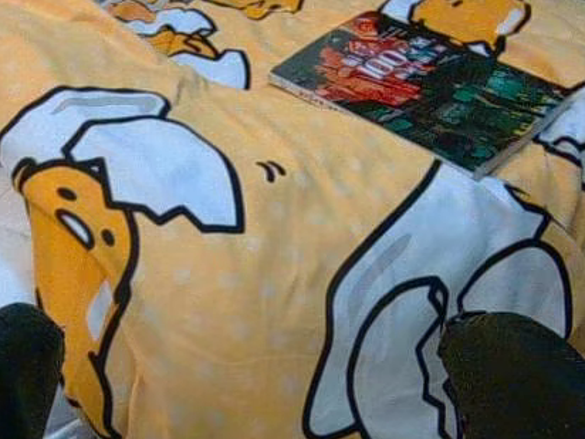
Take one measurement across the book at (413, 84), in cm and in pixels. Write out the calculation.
Real size ≈ 19.7 cm
Endpoints: (317, 40), (530, 138)
Size in pixels = √((530 - 317)² + (138 - 40)²) = 234 px
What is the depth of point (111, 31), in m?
0.489
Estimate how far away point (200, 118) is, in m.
0.413
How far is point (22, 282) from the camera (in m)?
0.368
